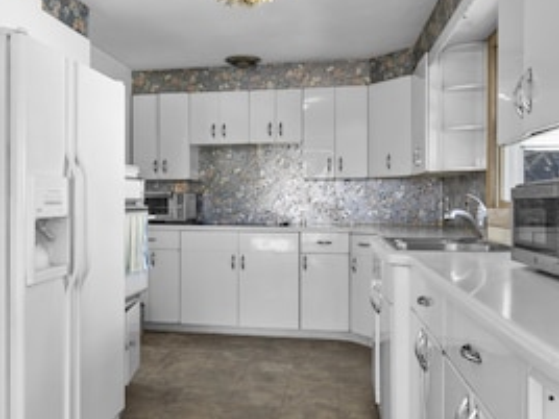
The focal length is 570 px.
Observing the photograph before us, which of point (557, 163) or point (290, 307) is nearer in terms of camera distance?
point (557, 163)

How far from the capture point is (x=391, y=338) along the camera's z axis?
2337 mm

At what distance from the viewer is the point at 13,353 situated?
1838 millimetres

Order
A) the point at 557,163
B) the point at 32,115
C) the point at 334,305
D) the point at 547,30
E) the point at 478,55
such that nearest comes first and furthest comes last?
the point at 547,30 → the point at 32,115 → the point at 557,163 → the point at 478,55 → the point at 334,305

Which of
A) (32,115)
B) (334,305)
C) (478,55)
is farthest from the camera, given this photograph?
(334,305)

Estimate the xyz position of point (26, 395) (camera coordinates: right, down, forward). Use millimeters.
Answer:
(-870, 633, 1874)

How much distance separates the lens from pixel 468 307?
1227mm

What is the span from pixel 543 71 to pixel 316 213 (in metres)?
3.80

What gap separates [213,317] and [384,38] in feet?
8.83

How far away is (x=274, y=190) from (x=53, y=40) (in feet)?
9.23

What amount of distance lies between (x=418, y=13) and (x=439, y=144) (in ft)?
3.25

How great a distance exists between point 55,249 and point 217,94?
3263 millimetres

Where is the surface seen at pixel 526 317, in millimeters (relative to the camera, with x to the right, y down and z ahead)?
(424, 189, 1033)

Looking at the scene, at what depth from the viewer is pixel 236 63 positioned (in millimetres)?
5053

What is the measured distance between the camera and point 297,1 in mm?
3779

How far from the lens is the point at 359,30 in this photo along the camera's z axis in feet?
14.6

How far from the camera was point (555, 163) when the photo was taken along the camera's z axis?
9.34 ft

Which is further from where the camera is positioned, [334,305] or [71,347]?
[334,305]

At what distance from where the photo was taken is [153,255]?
4.88 meters

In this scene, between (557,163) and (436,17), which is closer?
(557,163)

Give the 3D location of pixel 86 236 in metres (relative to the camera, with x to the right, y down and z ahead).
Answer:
(-0.80, 0.11, 2.29)

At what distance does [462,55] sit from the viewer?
375cm

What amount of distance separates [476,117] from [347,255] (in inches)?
59.3
